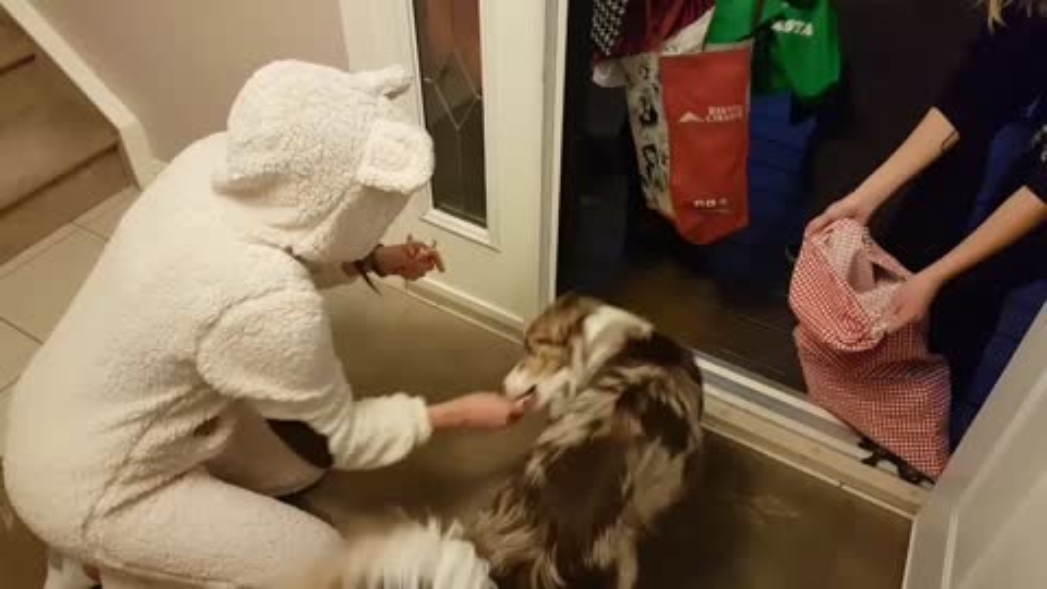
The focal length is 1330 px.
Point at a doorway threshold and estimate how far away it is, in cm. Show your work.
Pixel: (799, 435)
Edges: (694, 356), (919, 507)
Apparent size = √((919 - 694)² + (507 - 356)²) = 271 px
Real size ≈ 51.9 cm
Depth = focal length × real size / apparent size = 1330 × 51.9 / 271 = 254.7 cm
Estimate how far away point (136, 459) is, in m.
1.975
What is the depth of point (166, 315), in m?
1.889
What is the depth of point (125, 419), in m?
1.960
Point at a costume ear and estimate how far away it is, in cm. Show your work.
Pixel: (395, 158)
Edges: (358, 177), (430, 138)
Apparent size = √((430 - 358)² + (177 - 138)²) = 82 px
Real size ≈ 11.1 cm
Depth = focal length × real size / apparent size = 1330 × 11.1 / 82 = 180.0 cm
